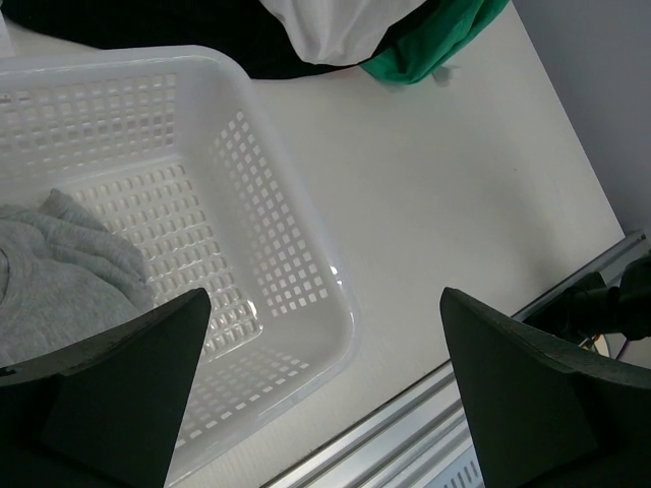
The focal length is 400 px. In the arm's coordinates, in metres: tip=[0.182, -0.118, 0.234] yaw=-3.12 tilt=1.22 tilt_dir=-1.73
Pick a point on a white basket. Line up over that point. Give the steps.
White basket: at (159, 137)
Where the gripper would land: (212, 339)
Gap right in the picture ≈ -0.063 m
Gap up in the picture ≈ 0.166 m
Picture right, in the arm's axes = (cos(yaw), sin(yaw)) = (cos(-3.12), sin(-3.12)) = (-1.000, -0.022)
Picture up, in the arm's axes = (-sin(yaw), cos(yaw)) = (0.022, -1.000)
Move = gap right × picture right + gap up × picture up = -0.063 × (-1.000, -0.022) + 0.166 × (0.022, -1.000) = (0.067, -0.165) m
New position = tip + move = (0.182, -0.118) + (0.067, -0.165) = (0.249, -0.283) m
Length of the move = √(0.067² + (-0.165)²) = 0.178 m
Already lined up (within 0.02 m)? 0.178 ≥ 0.02, so no
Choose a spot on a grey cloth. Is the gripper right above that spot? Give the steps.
Grey cloth: at (73, 280)
Where the gripper would land: (212, 339)
Gap right in the picture ≈ -0.102 m
Gap up in the picture ≈ 0.029 m
Picture right, in the arm's axes = (cos(yaw), sin(yaw)) = (cos(-3.12), sin(-3.12)) = (-1.000, -0.022)
Picture up, in the arm's axes = (-sin(yaw), cos(yaw)) = (0.022, -1.000)
Move = gap right × picture right + gap up × picture up = -0.102 × (-1.000, -0.022) + 0.029 × (0.022, -1.000) = (0.103, -0.027) m
New position = tip + move = (0.182, -0.118) + (0.103, -0.027) = (0.285, -0.145) m
Length of the move = √(0.103² + (-0.027)²) = 0.106 m
Lined up (within 0.02 m)? 0.106 ≥ 0.02, so no
